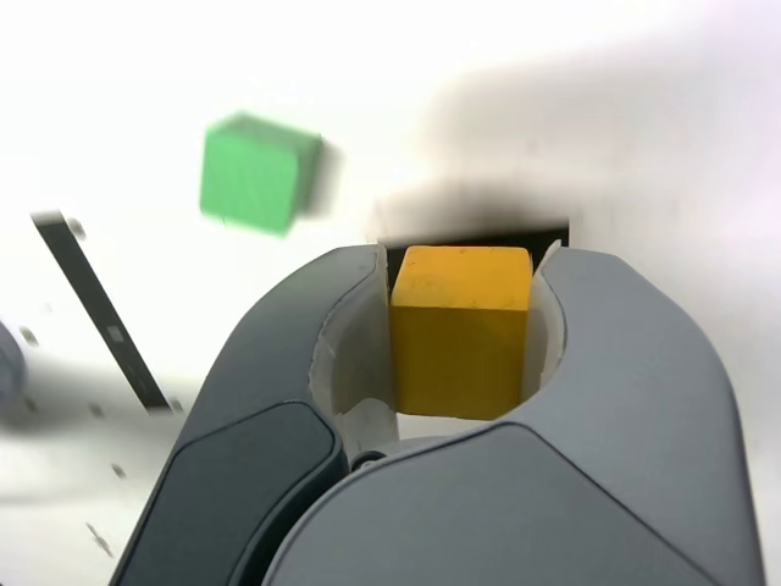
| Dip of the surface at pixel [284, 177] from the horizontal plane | 1 degree |
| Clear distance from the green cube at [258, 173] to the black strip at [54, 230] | 11.3 cm |
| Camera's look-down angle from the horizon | 58 degrees |
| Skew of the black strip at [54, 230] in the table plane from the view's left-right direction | 79 degrees |
